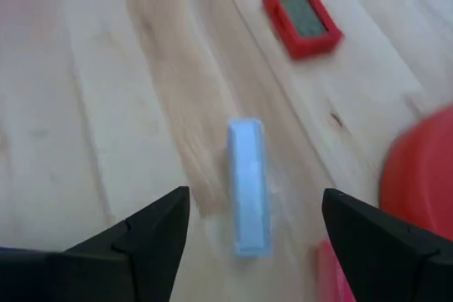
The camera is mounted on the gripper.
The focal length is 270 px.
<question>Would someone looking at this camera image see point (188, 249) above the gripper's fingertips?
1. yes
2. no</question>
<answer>2</answer>
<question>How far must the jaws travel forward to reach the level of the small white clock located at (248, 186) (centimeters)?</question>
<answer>1.0 centimeters</answer>
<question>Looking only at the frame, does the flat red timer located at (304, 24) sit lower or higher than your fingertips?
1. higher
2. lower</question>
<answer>1</answer>
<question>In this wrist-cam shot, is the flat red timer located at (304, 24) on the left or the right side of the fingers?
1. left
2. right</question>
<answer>2</answer>
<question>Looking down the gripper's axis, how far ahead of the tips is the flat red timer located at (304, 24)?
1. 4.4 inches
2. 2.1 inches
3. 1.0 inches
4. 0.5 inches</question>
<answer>1</answer>
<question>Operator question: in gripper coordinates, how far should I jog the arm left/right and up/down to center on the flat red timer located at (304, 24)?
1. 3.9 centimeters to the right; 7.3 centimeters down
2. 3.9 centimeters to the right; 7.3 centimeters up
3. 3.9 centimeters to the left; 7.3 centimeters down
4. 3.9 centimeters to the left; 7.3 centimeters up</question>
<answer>2</answer>
